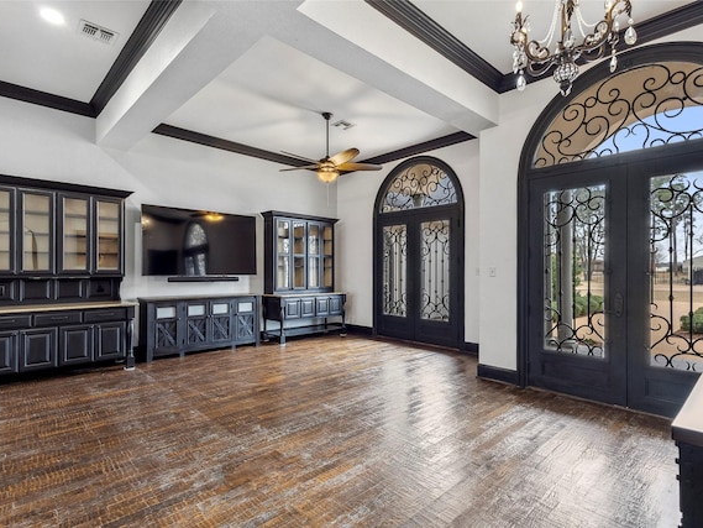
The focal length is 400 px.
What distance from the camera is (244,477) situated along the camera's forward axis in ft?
7.70

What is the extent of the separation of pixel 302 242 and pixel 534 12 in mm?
4755

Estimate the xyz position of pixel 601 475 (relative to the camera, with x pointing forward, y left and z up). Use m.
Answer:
(2.39, -1.49, -1.26)

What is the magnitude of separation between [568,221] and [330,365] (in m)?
3.12

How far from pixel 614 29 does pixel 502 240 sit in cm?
246

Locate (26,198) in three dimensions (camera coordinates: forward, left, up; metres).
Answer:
(4.32, 3.56, 0.72)

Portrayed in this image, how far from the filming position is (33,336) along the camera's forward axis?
13.7ft

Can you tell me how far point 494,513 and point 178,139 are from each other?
589cm

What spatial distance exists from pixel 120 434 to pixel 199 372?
174 centimetres

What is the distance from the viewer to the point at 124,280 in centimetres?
535

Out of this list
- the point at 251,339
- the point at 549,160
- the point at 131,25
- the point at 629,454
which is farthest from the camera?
the point at 251,339

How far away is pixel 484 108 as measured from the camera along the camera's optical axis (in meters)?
4.10

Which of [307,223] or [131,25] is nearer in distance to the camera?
[131,25]

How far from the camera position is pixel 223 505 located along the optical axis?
208cm

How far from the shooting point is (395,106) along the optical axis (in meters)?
4.87

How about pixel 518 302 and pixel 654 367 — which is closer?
pixel 654 367

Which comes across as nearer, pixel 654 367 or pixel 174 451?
pixel 174 451

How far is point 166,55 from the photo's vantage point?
3156 mm

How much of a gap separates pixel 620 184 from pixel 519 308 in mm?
1454

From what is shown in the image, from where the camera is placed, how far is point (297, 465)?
2.50 metres

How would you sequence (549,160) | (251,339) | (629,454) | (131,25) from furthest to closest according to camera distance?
(251,339)
(549,160)
(131,25)
(629,454)

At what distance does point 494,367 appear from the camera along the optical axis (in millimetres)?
4346

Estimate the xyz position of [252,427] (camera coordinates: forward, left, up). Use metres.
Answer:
(3.08, 0.77, -1.26)
